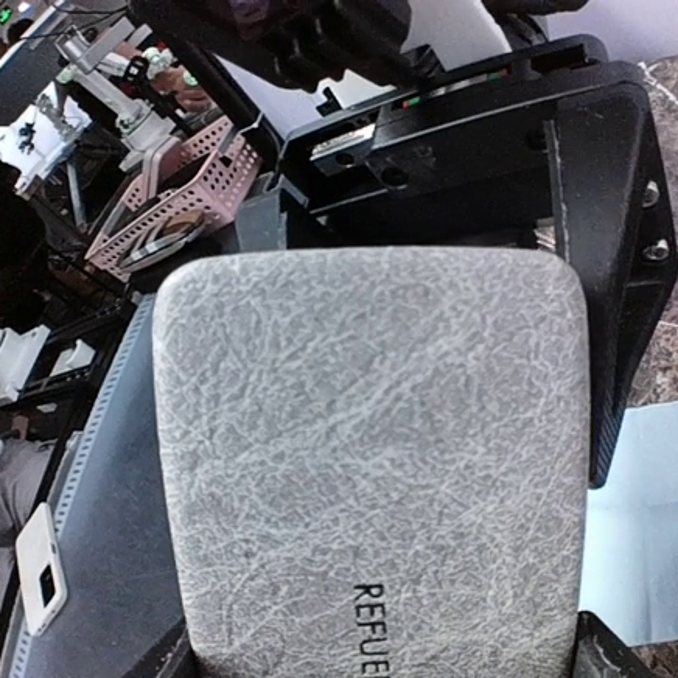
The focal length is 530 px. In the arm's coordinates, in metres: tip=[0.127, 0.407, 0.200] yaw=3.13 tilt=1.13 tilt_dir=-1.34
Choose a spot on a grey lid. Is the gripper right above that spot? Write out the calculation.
Grey lid: at (369, 467)
Spot straight below the gripper: (388, 645)
Error right in the image ≈ 0.016 m, ignoring height (the point only appears left of the landing spot because of the viewpoint)
Error up in the image ≈ 0.020 m
Image right, in the arm's axes = (cos(yaw), sin(yaw)) = (cos(3.13), sin(3.13)) = (-1.000, 0.012)
Image up, in the arm's axes = (-sin(yaw), cos(yaw)) = (-0.012, -1.000)
Move = error right · image right + error up · image up = 0.016 · (-1.000, 0.012) + 0.020 · (-0.012, -1.000) = (-0.016, -0.020) m
Goal = tip + move = (0.127, 0.407) + (-0.016, -0.020) = (0.111, 0.387) m
Distance to move = √((-0.016)² + (-0.020)²) = 0.026 m
Lined up (within 0.02 m)? 0.026 ≥ 0.02, so no
